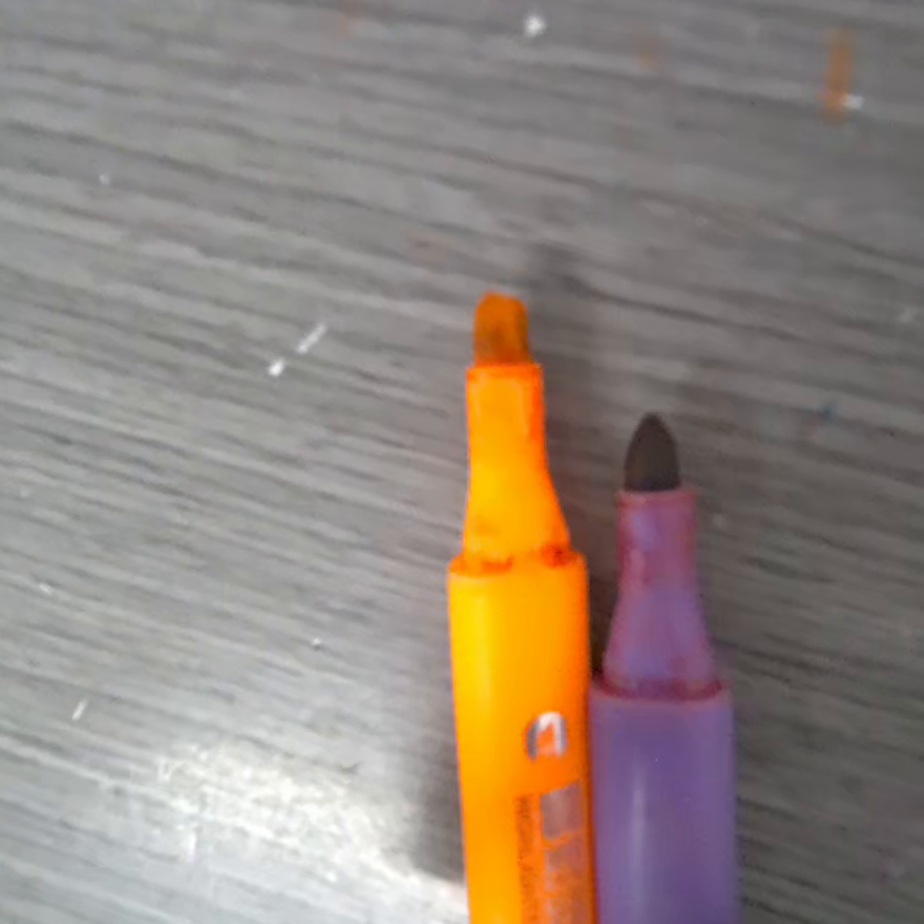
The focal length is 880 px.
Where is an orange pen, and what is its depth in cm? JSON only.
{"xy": [522, 798], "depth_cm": 9.2}
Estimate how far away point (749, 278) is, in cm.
9.2
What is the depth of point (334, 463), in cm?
10.5
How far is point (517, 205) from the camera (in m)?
0.096
